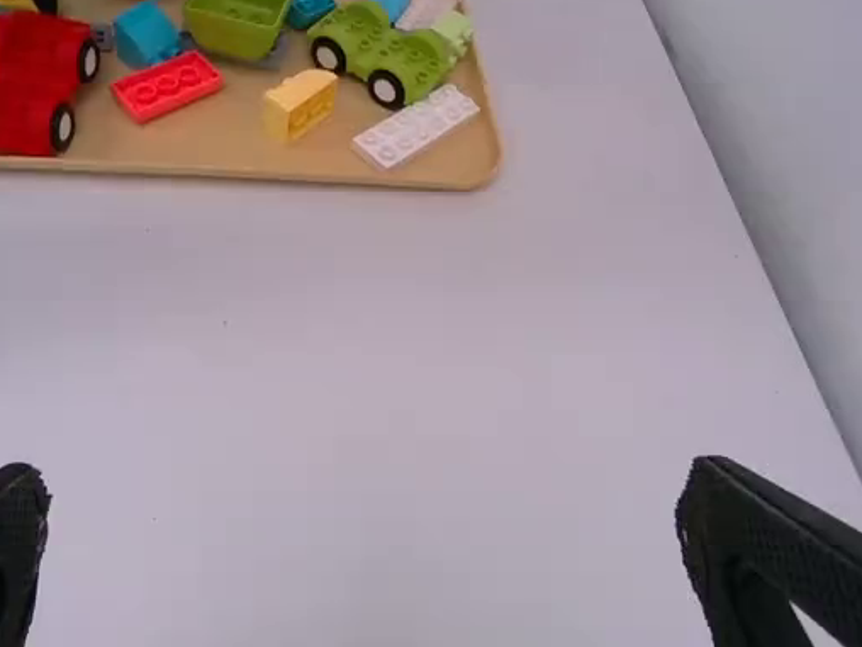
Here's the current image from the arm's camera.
The axial distance from the jaws to the tray at (228, 160) is 13.0 inches.
Lining my fingers up with the tray at (228, 160) takes a sideways move of 3.4 inches left.
